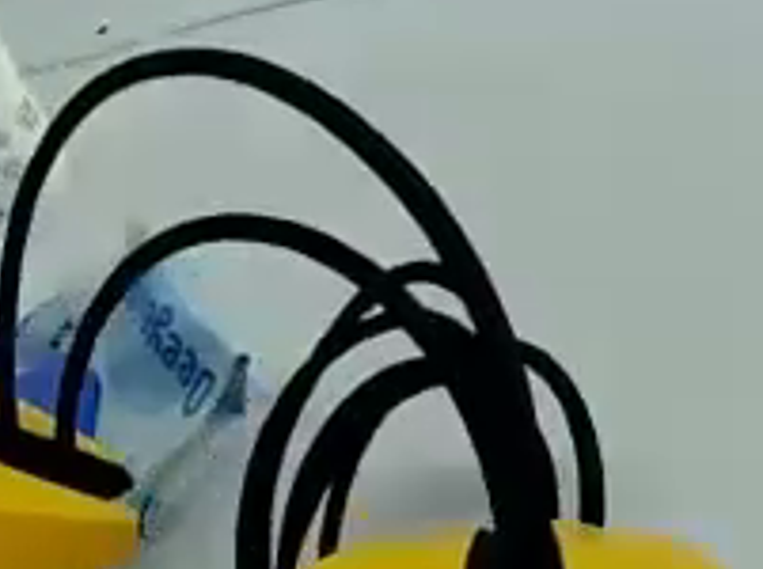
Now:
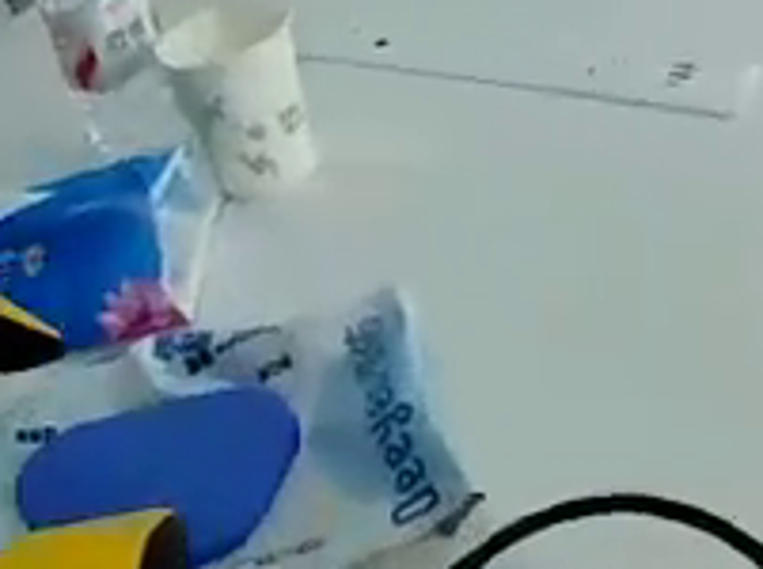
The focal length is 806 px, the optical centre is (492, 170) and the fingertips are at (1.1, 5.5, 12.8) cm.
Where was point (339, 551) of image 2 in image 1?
[149, 463]
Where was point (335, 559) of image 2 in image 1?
[147, 471]
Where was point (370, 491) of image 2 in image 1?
[161, 399]
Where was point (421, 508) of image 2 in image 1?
[203, 391]
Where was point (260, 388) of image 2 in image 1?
[54, 356]
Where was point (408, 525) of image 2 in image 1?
[198, 412]
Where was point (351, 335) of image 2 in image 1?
[112, 273]
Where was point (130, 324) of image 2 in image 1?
out of view
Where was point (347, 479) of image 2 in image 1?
[141, 399]
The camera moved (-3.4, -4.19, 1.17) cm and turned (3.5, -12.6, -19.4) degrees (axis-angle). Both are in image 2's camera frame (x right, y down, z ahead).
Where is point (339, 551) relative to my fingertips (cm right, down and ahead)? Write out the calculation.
In image 1: (149, 463)
Lens distortion: too large to triangulate
Depth ≈ 21.3 cm
Right of the camera ≈ -4.5 cm
Down from the camera ≈ 11.1 cm
From the fingertips = (right, down, depth) − fingertips = (-4.5, 11.1, 21.3) − (1.1, 5.5, 12.8) = (-5.6, 5.6, 8.5) cm
Is that point where the fingertips would close? no
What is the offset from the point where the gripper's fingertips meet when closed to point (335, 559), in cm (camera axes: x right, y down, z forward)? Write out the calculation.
In image 1: (147, 471)
Lens distortion: too large to triangulate
Depth ≈ 21.1 cm
Right of the camera ≈ -4.6 cm
Down from the camera ≈ 11.3 cm
From the fingertips = (right, down, depth) − fingertips = (-4.6, 11.3, 21.1) − (1.1, 5.5, 12.8) = (-5.7, 5.8, 8.3) cm
Is that point where the fingertips would close? no
